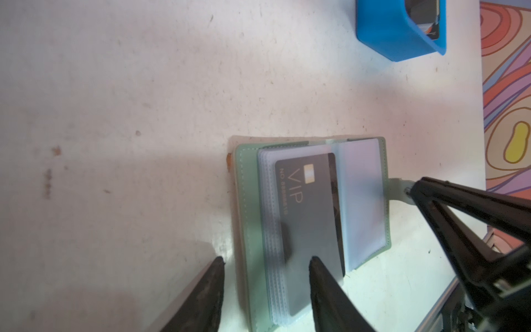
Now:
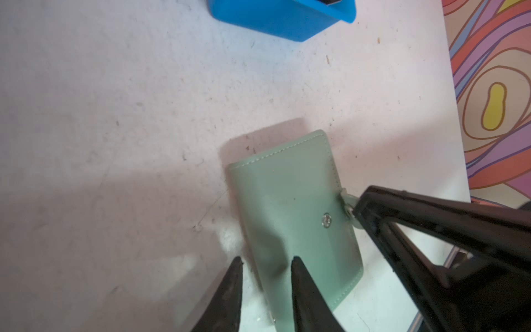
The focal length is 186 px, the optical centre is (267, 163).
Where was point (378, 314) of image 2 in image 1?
[416, 282]
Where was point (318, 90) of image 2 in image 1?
[399, 98]
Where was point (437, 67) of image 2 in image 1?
[472, 99]
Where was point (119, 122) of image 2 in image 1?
[316, 93]
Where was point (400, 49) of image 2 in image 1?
[449, 78]
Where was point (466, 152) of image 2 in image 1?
[488, 179]
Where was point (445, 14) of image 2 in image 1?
[483, 55]
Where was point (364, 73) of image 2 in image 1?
[426, 92]
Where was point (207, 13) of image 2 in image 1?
[354, 35]
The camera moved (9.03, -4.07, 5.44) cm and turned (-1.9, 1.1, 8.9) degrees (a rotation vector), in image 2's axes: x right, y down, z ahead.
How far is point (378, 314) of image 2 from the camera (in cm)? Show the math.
Match in image 1: (416, 282)
Lens distortion: small, but non-square pixels can throw off triangulation
Depth by eye ≈ 18.8 cm
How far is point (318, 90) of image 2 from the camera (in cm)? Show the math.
Match in image 1: (399, 98)
Lens distortion: small
With the camera's turn undone = (399, 98) rotated by (1.9, -1.1, -8.9) degrees = (383, 72)
Disparity in x = 383 - 318 = 65 px
Pixels from centre = 383 - 267 = 116 px
Depth = (focal length × move right - pixels from centre × move ahead) / disparity = (186 × 9.03 - 116 × 5.44) / 65 = (1679.58 - 631.04) / 65 = 1048.54 / 65 = 16.1 cm
